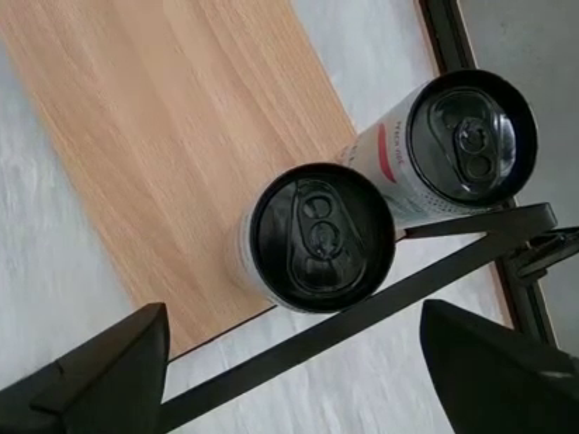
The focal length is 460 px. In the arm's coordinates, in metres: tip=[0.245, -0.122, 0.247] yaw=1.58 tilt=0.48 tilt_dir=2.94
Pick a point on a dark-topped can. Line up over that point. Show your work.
Dark-topped can: at (319, 238)
Where the gripper would land: (231, 311)
Gap right in the image: about 0.020 m
Gap up in the image: about 0.030 m
Image right, in the arm's axes = (cos(yaw), sin(yaw)) = (cos(1.58), sin(1.58)) = (-0.009, 1.000)
Image up, in the arm's axes = (-sin(yaw), cos(yaw)) = (-1.000, -0.009)
Move = gap right * image right + gap up * image up = 0.020 * (-0.009, 1.000) + 0.030 * (-1.000, -0.009) = (-0.030, 0.020) m
Goal = tip + move = (0.245, -0.122) + (-0.030, 0.020) = (0.215, -0.102) m
Distance to move = sqrt((-0.030)^2 + 0.020^2) = 0.036 m
Lined up already (within 0.02 m)? 0.036 >= 0.02, so no
